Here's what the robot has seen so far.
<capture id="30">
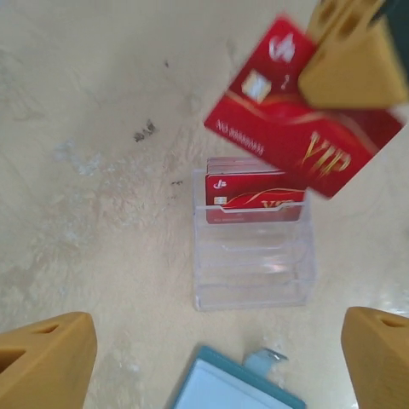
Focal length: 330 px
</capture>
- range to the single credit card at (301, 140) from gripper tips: 9.6 centimetres
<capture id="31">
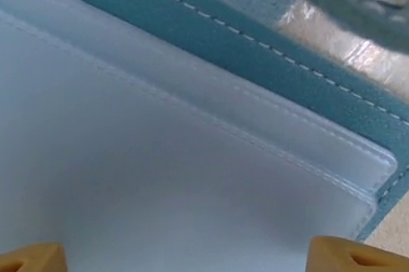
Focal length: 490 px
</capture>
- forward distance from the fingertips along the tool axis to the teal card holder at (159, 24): 1.3 centimetres
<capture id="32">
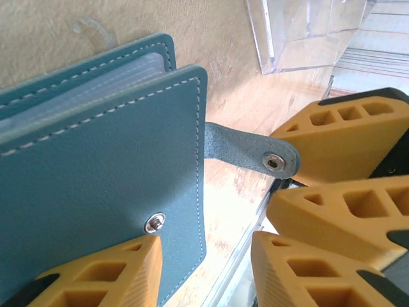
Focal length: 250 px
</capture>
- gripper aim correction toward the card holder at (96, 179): 2.8 centimetres left / 3.7 centimetres up
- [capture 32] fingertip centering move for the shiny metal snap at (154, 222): 1.8 centimetres left / 0.9 centimetres up
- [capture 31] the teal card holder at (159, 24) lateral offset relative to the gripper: 0.4 centimetres left
